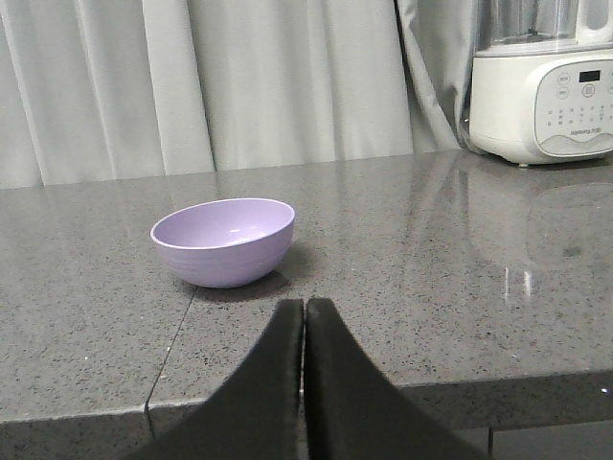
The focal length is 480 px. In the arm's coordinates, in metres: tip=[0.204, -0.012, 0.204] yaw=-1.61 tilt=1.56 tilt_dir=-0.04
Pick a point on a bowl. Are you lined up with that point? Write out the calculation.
Bowl: at (235, 256)
Where the gripper would land if lowered vertically: below the image
Error right in the image ≈ -0.058 m
Error up in the image ≈ 0.253 m
Image right, in the arm's axes = (cos(yaw), sin(yaw)) = (cos(-1.61), sin(-1.61)) = (-0.039, -0.999)
Image up, in the arm's axes = (-sin(yaw), cos(yaw)) = (0.999, -0.039)
Move = error right × image right + error up × image up = -0.058 × (-0.039, -0.999) + 0.253 × (0.999, -0.039) = (0.255, 0.048) m
New position = tip + move = (0.204, -0.012) + (0.255, 0.048) = (0.459, 0.036) m
Length of the move = √(0.255² + 0.048²) = 0.259 m
Lined up (within 0.02 m)? 0.259 ≥ 0.02, so no
